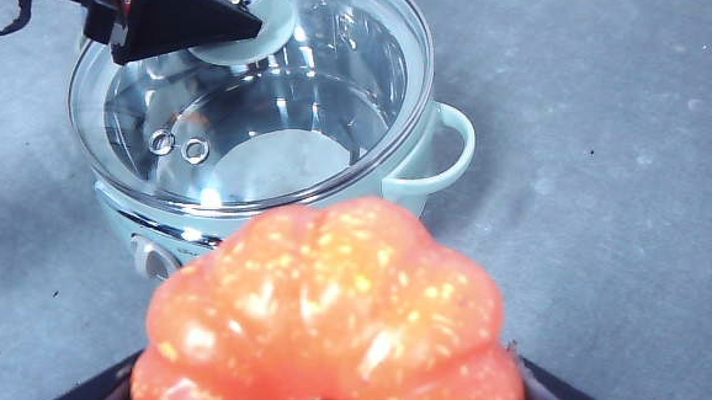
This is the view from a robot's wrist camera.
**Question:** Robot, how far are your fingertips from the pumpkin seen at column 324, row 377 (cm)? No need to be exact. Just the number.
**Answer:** 5

